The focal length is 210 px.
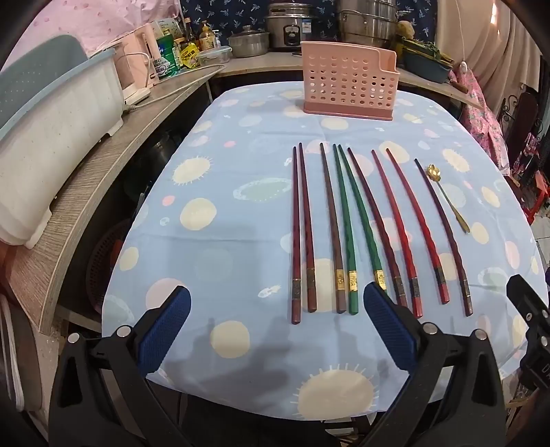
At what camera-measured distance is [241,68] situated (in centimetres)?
56.4

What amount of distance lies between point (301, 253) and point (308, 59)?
328 millimetres

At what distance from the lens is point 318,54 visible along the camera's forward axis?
0.271m

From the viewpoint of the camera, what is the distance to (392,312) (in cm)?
7.8

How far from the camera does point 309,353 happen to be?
14.6 centimetres

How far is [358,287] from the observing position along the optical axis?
0.174 metres

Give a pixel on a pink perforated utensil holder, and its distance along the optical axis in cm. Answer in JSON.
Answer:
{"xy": [347, 82], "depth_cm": 30.2}

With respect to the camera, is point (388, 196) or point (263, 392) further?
point (388, 196)

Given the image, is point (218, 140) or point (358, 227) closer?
point (358, 227)

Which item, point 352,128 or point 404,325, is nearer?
point 404,325

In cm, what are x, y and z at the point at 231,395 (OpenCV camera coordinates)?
(-3.5, 14.1, 12.7)

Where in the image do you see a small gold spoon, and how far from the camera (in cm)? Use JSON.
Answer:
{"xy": [447, 197], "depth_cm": 22.2}

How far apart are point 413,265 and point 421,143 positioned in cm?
25.4

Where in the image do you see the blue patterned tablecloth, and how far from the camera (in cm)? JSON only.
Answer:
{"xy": [223, 178], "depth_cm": 27.5}

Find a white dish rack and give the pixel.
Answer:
(51, 137)

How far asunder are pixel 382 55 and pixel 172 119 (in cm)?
59.9

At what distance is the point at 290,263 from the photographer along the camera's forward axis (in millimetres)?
196

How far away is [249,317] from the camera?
168 mm

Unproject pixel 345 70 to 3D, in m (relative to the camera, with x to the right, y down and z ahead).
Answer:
(0.123, -0.267, 0.284)

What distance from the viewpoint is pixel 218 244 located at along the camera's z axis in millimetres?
215

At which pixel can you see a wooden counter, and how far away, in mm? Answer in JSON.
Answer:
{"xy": [103, 165], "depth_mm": 243}

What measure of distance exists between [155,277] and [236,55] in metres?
0.941
